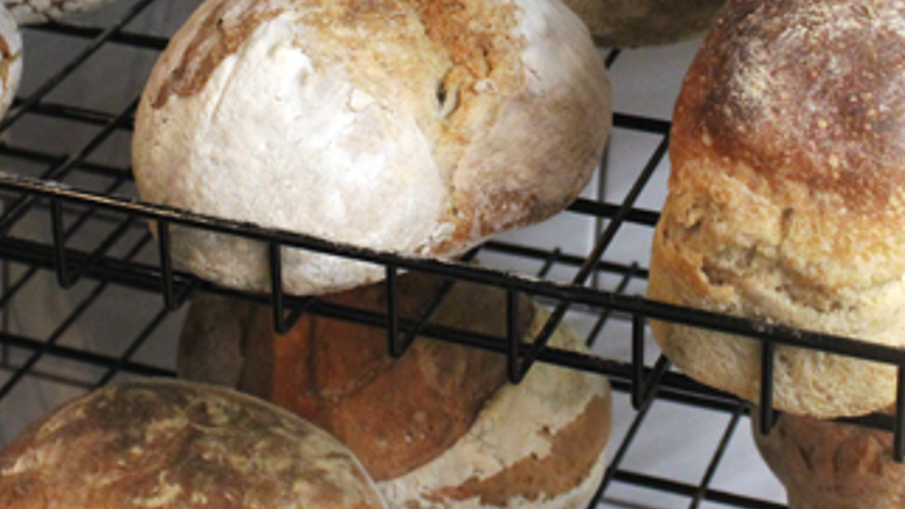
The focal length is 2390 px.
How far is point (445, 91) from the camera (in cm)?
89.7
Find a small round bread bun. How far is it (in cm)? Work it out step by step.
Position in the image: (366, 108)
Edges: (136, 147), (602, 74)
Span in pixels = √((602 − 136)² + (147 − 74)²) = 472 px
Real span ≈ 17.6 cm
Distance from the camera = focal length × real span ÷ span in pixels = 2390 × 17.6 ÷ 472 = 89.1 cm
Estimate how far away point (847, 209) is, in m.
0.80
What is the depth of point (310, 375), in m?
1.07
